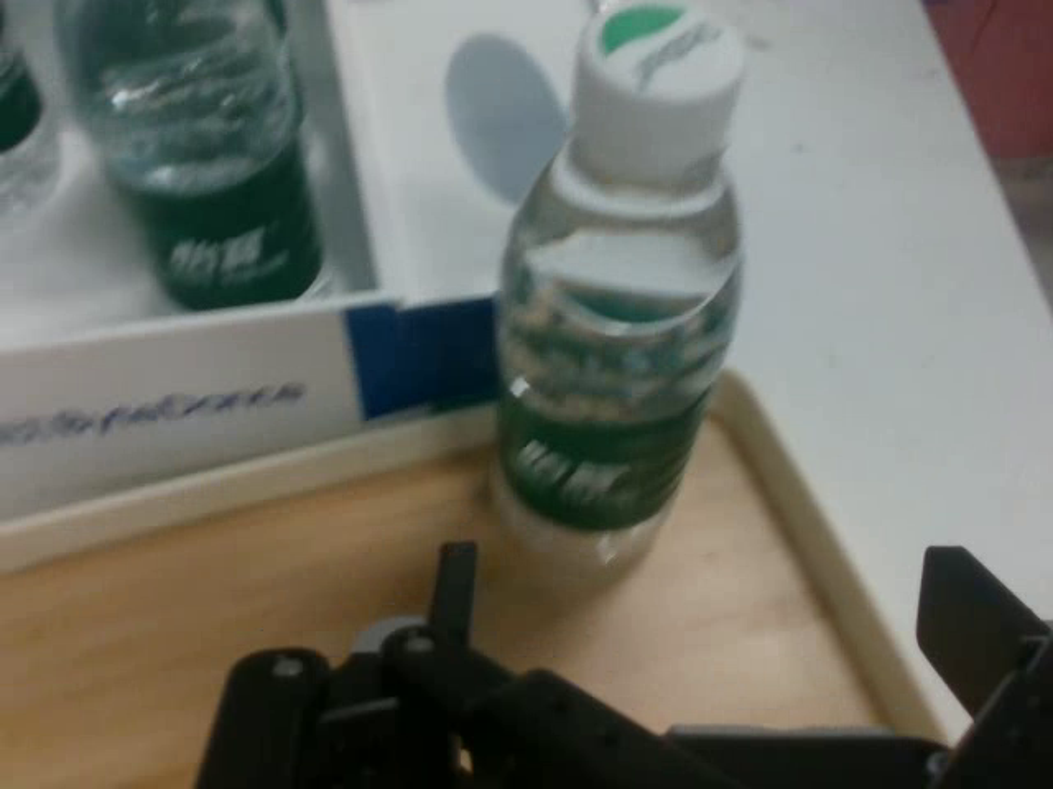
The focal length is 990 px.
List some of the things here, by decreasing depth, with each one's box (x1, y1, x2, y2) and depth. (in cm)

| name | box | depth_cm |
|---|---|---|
| clear plastic water bottle | [0, 2, 59, 222] | 38.6 |
| wooden tray | [0, 421, 882, 789] | 31.0 |
| white cardboard box | [0, 0, 499, 519] | 30.2 |
| clear plastic water bottle | [58, 0, 322, 309] | 27.2 |
| clear plastic water bottle | [495, 2, 744, 575] | 21.7 |

